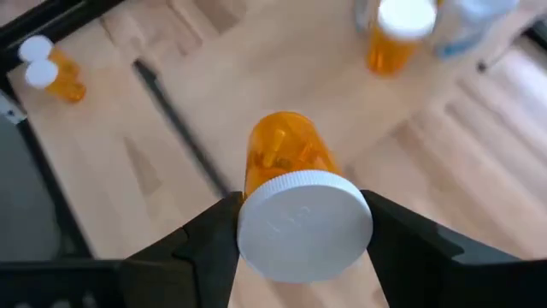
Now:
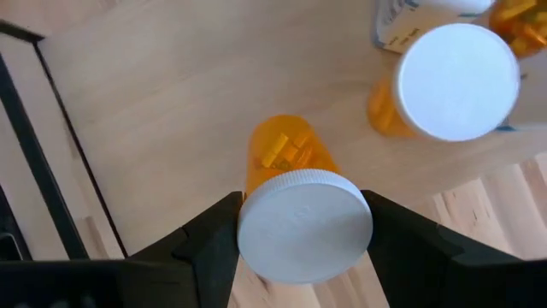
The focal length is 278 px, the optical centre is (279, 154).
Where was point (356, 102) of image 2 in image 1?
[361, 67]
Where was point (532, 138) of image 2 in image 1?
[469, 59]
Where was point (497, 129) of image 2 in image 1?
[447, 58]
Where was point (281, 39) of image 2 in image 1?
[306, 46]
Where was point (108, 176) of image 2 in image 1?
[215, 148]
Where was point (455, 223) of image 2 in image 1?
[463, 169]
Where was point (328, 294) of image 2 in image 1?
hidden
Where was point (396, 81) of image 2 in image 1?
[380, 21]
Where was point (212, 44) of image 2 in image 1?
[266, 58]
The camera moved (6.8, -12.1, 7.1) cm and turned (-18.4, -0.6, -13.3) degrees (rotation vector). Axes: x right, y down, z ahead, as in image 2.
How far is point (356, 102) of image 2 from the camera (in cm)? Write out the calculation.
Same point in image 1: (361, 67)
Lens distortion: small
Corrected for the turn = (361, 67) rotated by (18.4, 0.6, 13.3) degrees = (410, -19)
Shift in y = -19 - 102 = -121 px
Pixels from centre = -19 - 154 = -173 px
Depth = (focal length * move down - pixels from centre * move ahead) / shift = (278 * (-12.1) - (-173) * 7.1) / (-121) = (-3363.8 - (-1228.3)) / (-121) = -2135.5 / (-121) = 17.6 cm
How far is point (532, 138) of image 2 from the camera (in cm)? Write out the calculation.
Same point in image 1: (469, 59)
Lens distortion: small
Corrected for the turn = (469, 59) rotated by (18.4, 0.6, 13.3) degrees = (534, 2)
Shift in y = 2 - 138 = -136 px
Pixels from centre = 2 - 154 = -152 px
Depth = (focal length * move down - pixels from centre * move ahead) / shift = (278 * (-12.1) - (-152) * 7.1) / (-136) = (-3363.8 - (-1079.2)) / (-136) = -2284.6 / (-136) = 16.8 cm
